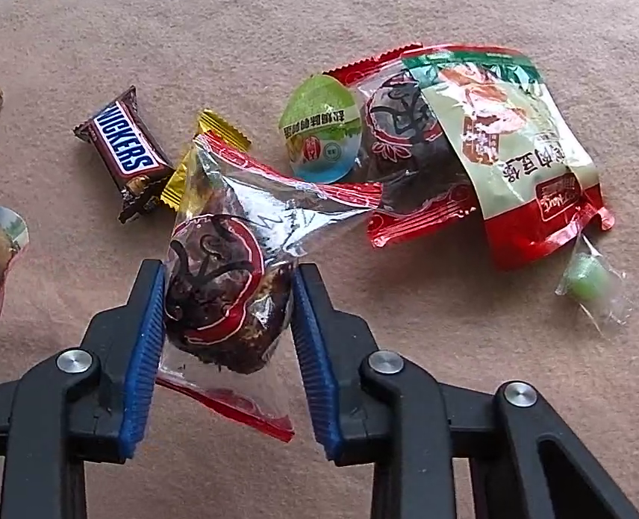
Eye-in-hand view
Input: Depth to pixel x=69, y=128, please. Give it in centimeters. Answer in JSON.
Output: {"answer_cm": 22.3}
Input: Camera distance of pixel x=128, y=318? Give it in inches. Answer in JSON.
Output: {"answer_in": 3.6}
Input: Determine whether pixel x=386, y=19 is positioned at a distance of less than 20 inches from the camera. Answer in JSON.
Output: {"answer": true}
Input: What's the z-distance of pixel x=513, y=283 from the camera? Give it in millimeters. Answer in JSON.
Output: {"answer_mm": 168}
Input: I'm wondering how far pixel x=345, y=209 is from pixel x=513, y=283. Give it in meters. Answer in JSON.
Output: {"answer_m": 0.087}
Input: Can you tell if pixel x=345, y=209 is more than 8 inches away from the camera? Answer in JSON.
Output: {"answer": false}
